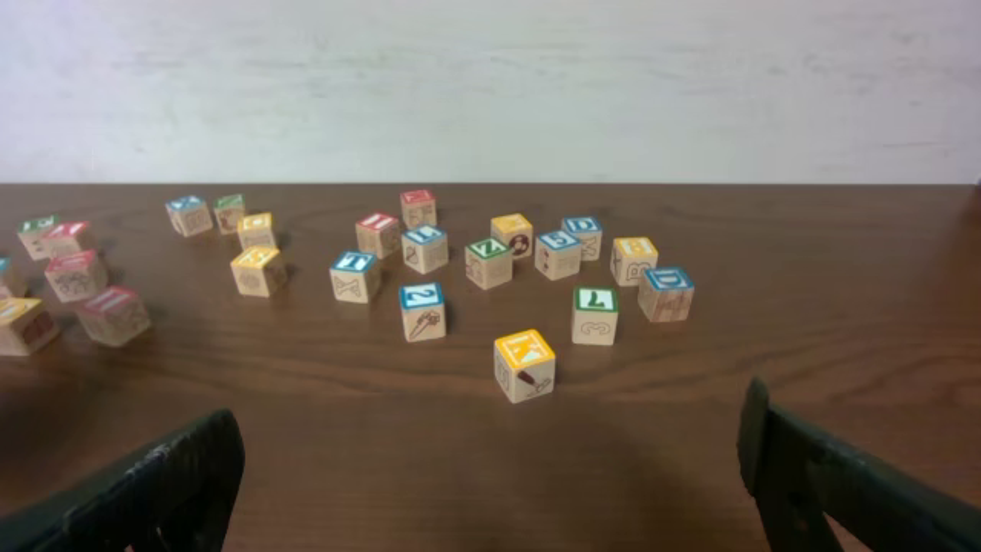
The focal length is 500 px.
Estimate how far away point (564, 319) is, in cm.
38.4
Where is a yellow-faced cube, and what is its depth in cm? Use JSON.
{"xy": [523, 351], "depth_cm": 30.9}
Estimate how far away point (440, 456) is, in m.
0.28
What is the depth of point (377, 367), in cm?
34.3
